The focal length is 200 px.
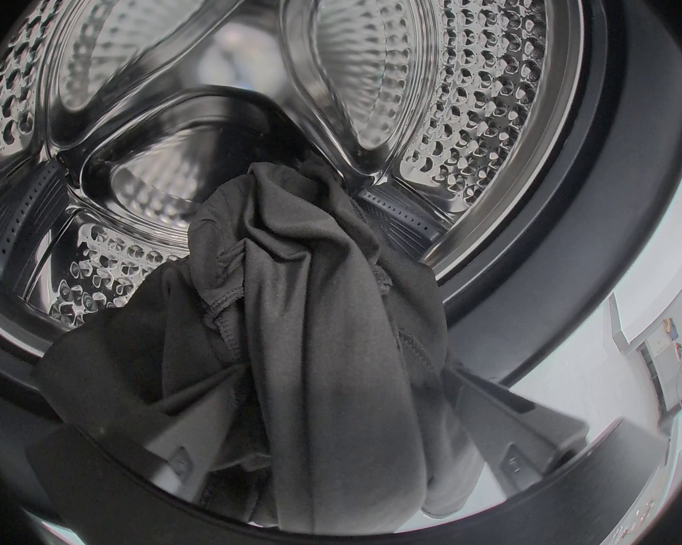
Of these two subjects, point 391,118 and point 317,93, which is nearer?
point 317,93

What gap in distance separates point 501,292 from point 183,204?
35.1 centimetres

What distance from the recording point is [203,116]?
0.15m

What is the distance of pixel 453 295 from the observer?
112 millimetres

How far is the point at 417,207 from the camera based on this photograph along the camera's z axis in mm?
245

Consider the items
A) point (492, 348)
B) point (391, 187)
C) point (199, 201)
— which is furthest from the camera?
point (391, 187)

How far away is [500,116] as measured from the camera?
0.501ft

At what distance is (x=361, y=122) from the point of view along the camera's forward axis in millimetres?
232

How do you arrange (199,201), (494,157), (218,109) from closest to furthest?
(218,109) < (494,157) < (199,201)

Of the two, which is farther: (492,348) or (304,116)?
(304,116)

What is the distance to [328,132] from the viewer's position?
0.22 meters

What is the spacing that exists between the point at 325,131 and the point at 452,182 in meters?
0.18

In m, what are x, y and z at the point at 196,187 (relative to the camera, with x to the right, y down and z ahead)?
(-0.190, -0.111, 0.215)

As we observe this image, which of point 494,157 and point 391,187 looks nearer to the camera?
point 494,157

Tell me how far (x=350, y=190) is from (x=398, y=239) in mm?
121

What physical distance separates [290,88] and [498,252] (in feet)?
0.79

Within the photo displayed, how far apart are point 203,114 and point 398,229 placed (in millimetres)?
256

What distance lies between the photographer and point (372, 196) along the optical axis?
266mm

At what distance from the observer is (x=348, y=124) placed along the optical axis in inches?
8.81

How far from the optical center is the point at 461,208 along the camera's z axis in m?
0.22

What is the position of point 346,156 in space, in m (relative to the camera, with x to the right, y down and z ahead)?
(0.008, -0.166, 0.260)

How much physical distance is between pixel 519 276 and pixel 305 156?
0.26 metres

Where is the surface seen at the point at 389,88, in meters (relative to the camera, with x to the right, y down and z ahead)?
(0.067, -0.253, 0.208)
